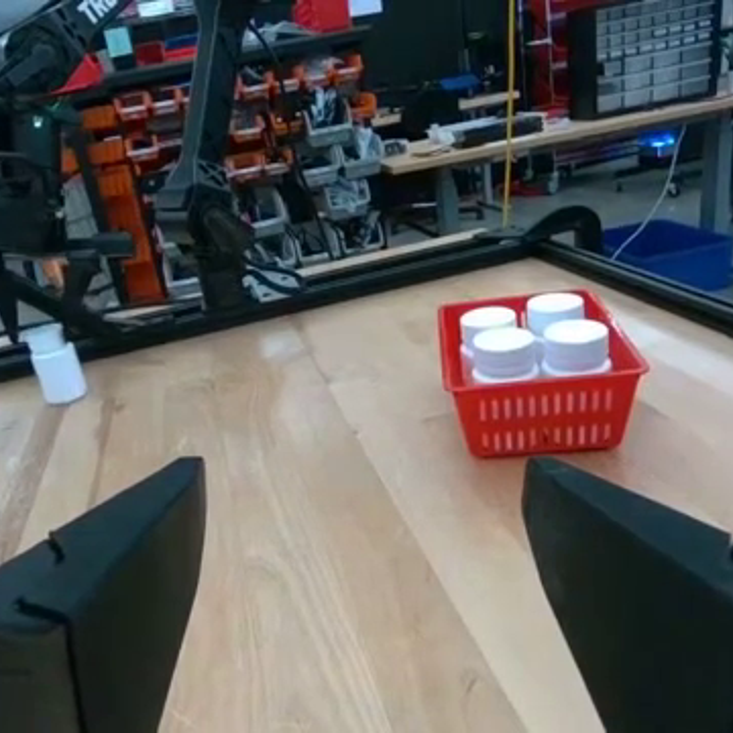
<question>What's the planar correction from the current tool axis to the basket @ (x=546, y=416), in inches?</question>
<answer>5.4 inches right; 4.2 inches down</answer>
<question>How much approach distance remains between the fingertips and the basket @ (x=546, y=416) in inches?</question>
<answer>10.3 inches</answer>
